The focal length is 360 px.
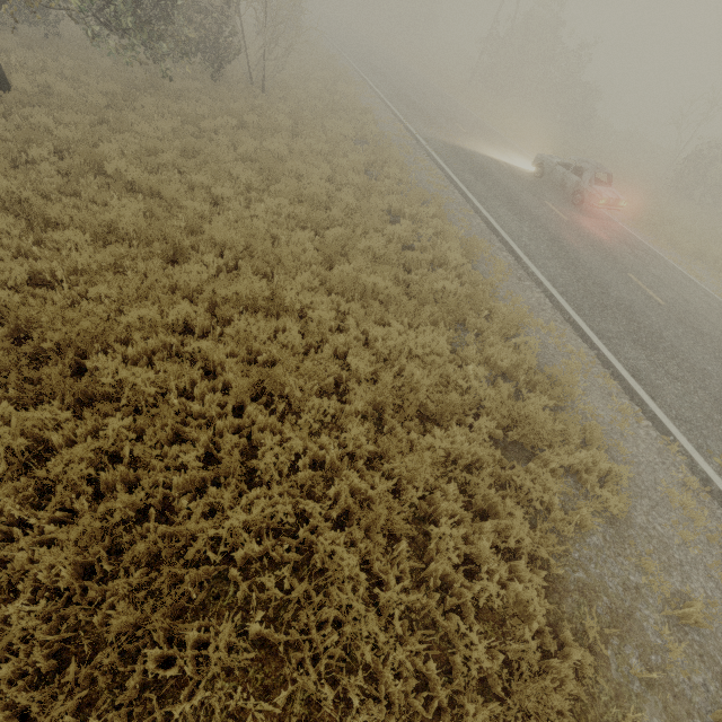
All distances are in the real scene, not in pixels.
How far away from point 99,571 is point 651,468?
26.6 ft

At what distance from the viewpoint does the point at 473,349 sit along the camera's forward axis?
7305mm

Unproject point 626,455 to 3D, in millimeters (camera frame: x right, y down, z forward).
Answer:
(4671, 1656, 6348)

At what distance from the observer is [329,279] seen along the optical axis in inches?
303

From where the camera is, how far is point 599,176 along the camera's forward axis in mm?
18984

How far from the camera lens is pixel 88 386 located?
491 centimetres

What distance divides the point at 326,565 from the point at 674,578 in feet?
15.8

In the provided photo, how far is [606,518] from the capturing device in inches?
211

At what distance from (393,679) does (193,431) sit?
3548 mm

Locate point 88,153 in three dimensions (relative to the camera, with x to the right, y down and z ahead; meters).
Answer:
(-6.26, -4.76, 8.30)

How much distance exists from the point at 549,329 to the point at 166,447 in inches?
321

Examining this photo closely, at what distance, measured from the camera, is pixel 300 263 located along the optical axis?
26.0 feet

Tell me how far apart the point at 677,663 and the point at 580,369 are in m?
4.89

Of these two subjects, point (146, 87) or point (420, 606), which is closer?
point (420, 606)

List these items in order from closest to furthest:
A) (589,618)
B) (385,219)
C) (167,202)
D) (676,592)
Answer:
(589,618), (676,592), (167,202), (385,219)

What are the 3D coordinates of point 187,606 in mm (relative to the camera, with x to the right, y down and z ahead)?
(-1778, 2520, 3707)

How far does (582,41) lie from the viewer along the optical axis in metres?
28.2

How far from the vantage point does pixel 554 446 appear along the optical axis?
19.1ft

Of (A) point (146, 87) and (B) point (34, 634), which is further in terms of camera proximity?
(A) point (146, 87)

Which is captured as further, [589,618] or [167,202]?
[167,202]

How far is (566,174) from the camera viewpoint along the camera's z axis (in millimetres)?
15234

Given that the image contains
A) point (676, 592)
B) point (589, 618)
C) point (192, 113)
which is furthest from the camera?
point (192, 113)
